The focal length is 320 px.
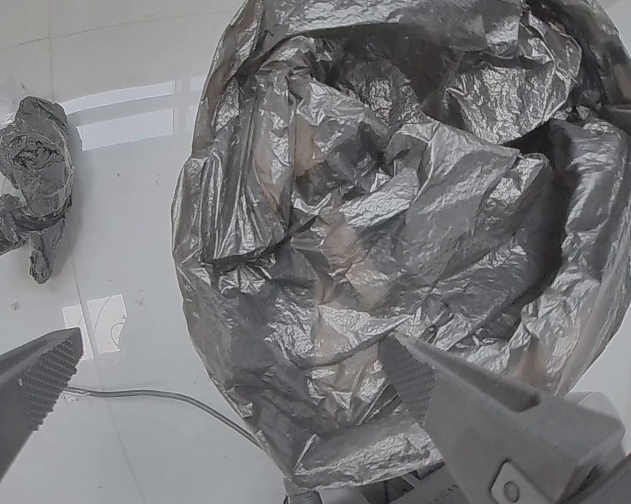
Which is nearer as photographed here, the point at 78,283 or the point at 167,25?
the point at 78,283

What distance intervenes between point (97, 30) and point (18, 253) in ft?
0.94

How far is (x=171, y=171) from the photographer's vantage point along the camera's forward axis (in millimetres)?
302

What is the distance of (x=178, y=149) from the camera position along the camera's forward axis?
30.5cm

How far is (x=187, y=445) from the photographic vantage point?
0.999ft

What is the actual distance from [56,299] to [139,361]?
0.351 ft

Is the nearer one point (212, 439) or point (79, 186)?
point (79, 186)

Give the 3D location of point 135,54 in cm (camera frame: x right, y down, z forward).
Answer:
(-20.3, -23.0, 27.9)

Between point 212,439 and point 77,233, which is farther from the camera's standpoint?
point 212,439

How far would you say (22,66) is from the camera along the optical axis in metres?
0.22

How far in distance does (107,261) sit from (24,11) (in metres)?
0.36

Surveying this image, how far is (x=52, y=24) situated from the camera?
0.751ft

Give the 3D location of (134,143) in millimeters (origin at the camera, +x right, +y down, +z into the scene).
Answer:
(-190, -112, 283)

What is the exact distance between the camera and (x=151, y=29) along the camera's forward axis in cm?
28.6

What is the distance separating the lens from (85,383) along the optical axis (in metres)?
0.26

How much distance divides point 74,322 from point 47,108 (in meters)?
0.22

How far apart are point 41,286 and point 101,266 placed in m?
0.07

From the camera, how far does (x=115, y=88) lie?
10.69 inches

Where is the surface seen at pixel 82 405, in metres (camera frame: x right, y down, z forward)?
(-0.223, 0.174, 0.259)

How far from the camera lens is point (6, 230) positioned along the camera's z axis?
170mm

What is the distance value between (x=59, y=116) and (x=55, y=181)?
0.245 feet
